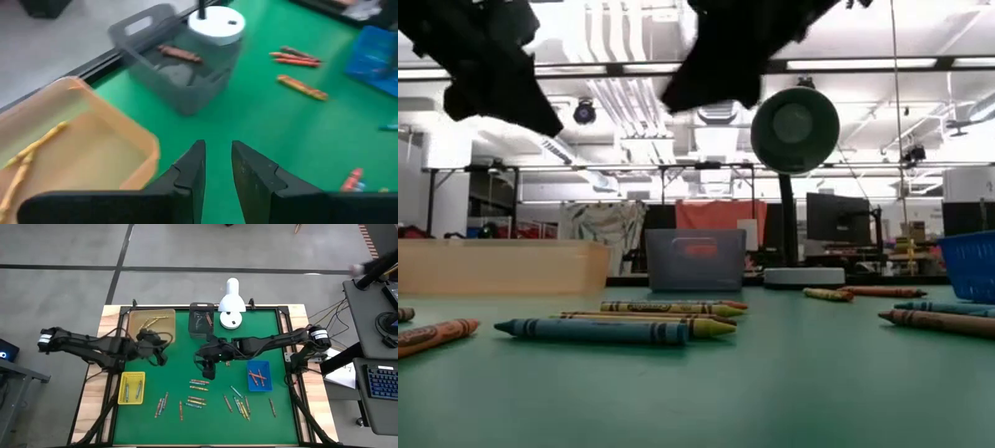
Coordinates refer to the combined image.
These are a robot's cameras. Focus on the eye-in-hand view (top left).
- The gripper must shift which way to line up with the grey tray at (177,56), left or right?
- left
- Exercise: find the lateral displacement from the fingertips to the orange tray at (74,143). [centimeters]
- left by 20 cm
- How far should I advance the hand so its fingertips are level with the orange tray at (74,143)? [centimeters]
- 17 cm
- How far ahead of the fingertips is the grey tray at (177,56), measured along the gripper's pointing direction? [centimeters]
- 33 cm
